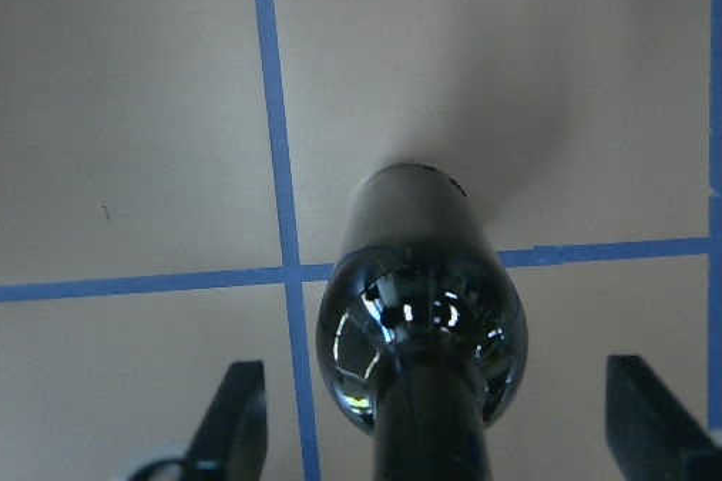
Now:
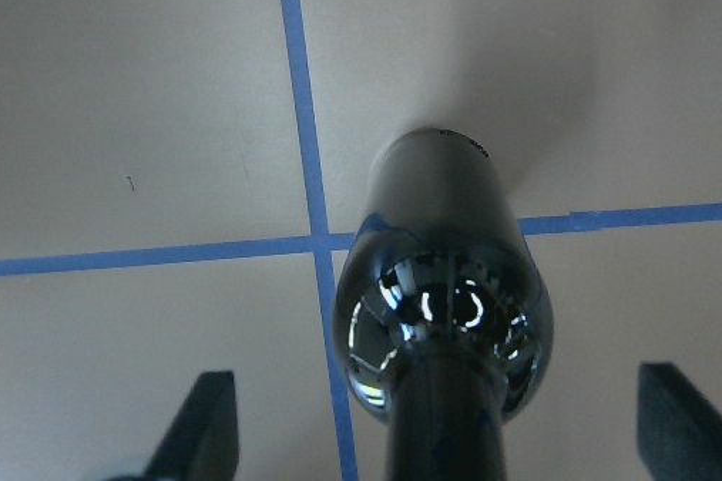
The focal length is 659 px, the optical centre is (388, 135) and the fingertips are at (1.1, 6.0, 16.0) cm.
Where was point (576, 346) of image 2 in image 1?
[544, 376]
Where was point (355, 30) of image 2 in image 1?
[330, 68]
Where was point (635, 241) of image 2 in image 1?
[597, 275]
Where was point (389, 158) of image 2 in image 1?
[365, 190]
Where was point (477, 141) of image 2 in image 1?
[451, 176]
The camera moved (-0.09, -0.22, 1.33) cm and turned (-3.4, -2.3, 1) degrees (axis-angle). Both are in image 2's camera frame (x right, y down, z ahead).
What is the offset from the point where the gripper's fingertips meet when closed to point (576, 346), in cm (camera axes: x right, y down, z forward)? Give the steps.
Same point in image 1: (544, 376)
Lens distortion: small, but the shift is too small to rely on once the turn is undone
Estimated depth ≈ 37.5 cm
Right of the camera = (x - centre x) × depth / focal length = (576 - 388) × 37.5 / 659 = 10.7 cm
Down from the camera = (y - centre y) × depth / focal length = (346 - 135) × 37.5 / 659 = 12.0 cm
From the fingertips = (right, down, depth) - fingertips = (10.7, 12.0, 37.5) - (1.1, 6.0, 16.0) = (9.6, 6.0, 21.5) cm
Between the fingers? no
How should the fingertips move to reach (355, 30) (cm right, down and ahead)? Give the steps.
Same point in image 1: (330, 68)
Lens distortion: small
Corrected for the turn = (330, 68) rotated by (3.4, 2.3, -1) degrees = (355, 29)
Shift in y = 29 - 30 = -1 px, too small to triangulate
Estimated depth ≈ 34.2 cm
Right of the camera = (x - centre x) × depth / focal length = (355 - 388) × 34.2 / 659 = -1.7 cm
Down from the camera = (y - centre y) × depth / focal length = (30 - 135) × 34.2 / 659 = -5.4 cm
From the fingertips = (right, down, depth) - fingertips = (-1.7, -5.4, 34.2) - (1.1, 6.0, 16.0) = (-2.8, -11.4, 18.2) cm
Between the fingers? no
